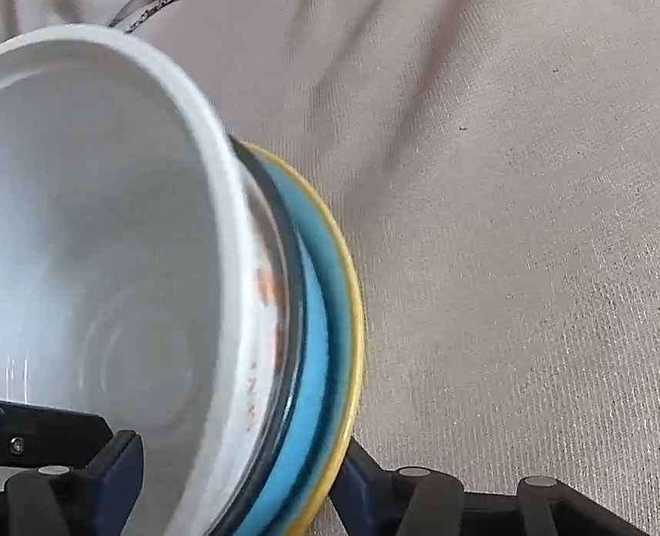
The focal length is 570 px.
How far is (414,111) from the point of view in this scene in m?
0.22

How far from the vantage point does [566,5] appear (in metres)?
0.21

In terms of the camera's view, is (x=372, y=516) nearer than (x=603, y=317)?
Yes

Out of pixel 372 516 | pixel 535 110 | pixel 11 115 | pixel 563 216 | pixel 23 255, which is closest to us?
pixel 372 516

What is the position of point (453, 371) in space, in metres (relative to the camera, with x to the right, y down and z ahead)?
(0.038, 0.031, 0.172)

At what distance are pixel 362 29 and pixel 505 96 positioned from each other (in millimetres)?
92

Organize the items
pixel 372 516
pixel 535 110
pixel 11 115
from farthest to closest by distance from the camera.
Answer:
pixel 535 110
pixel 11 115
pixel 372 516

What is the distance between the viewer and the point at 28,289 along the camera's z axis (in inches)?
6.19

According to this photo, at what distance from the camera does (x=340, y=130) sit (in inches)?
9.47

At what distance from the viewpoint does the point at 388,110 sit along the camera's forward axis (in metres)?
0.23

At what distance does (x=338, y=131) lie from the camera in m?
0.24

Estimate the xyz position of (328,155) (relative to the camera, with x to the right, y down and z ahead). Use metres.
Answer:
(0.000, -0.046, 0.237)

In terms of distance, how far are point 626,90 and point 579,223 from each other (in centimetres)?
5.8

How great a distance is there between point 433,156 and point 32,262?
0.14m

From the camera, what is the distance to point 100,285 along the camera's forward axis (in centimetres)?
15.8

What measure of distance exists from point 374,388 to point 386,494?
0.285ft

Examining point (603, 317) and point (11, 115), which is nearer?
point (11, 115)

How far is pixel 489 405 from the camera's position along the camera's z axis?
0.16m

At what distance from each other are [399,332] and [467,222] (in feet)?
0.14

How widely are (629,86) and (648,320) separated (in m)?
0.09

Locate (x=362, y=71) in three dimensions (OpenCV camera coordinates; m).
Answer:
(0.016, -0.088, 0.250)

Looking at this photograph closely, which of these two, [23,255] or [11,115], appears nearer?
[11,115]

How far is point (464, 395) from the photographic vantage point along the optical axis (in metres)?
0.17
